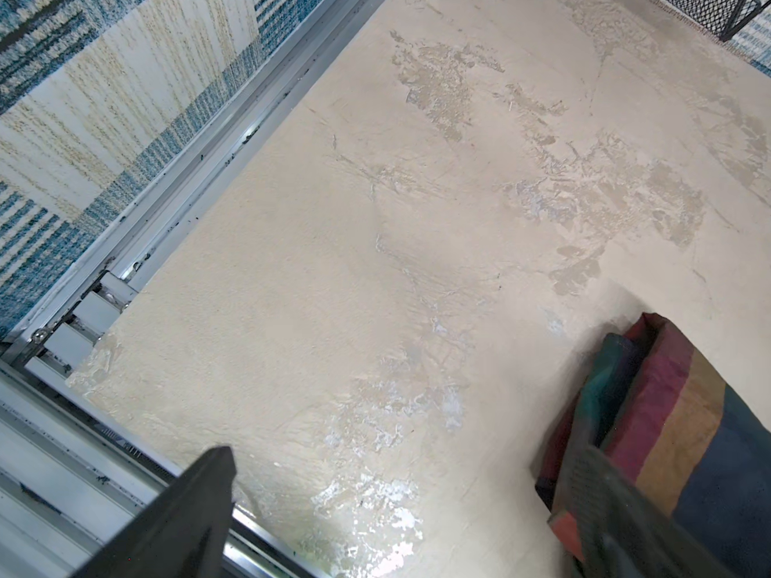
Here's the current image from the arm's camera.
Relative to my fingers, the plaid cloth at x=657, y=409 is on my right.
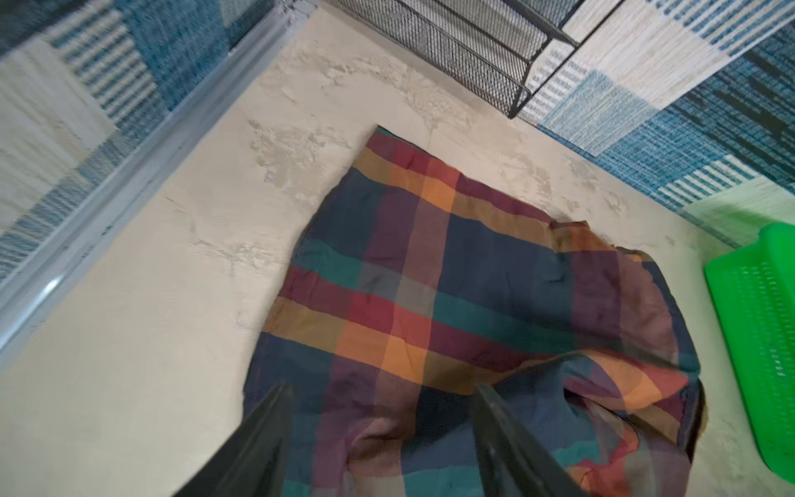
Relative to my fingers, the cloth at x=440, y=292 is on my right.
